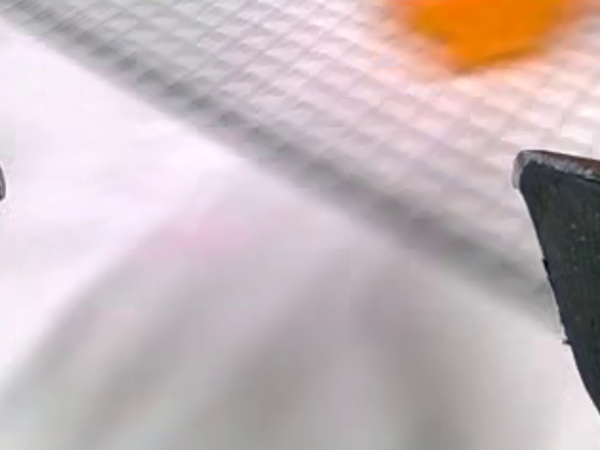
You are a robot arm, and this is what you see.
From where the picture was taken, the surface at column 359, row 196 is about 22.8 centimetres away.
Of the two, the surface at column 555, row 160 and the surface at column 316, row 177, the one nearest the camera is the surface at column 555, row 160.
In the real scene, the surface at column 158, row 352 and the surface at column 479, row 143 are separated by 11.8 centimetres, point to point.
Of the surface at column 232, row 177 and the surface at column 158, row 352, the more remote from the camera is the surface at column 232, row 177.
From where the picture was taken, the surface at column 185, row 240 is about 21.7 centimetres away.
From the lens, the surface at column 479, row 143 is about 24.1 centimetres away.
